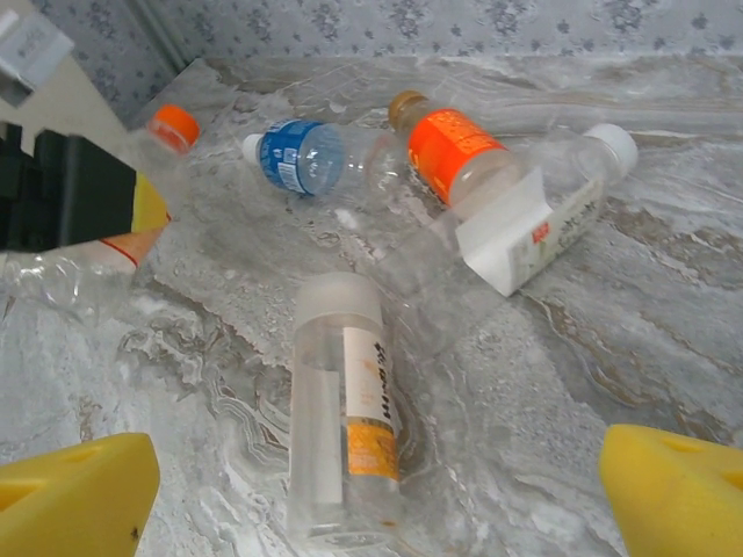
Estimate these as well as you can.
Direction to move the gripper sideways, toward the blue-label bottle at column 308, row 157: left.
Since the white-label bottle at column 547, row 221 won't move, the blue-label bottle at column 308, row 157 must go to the right in the image to meet it.
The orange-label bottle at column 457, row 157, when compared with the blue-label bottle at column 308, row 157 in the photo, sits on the right.
